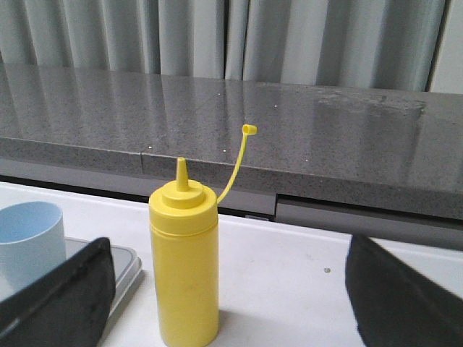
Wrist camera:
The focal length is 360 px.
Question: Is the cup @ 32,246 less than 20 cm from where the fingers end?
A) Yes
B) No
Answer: B)

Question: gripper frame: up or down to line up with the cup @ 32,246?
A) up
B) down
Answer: B)

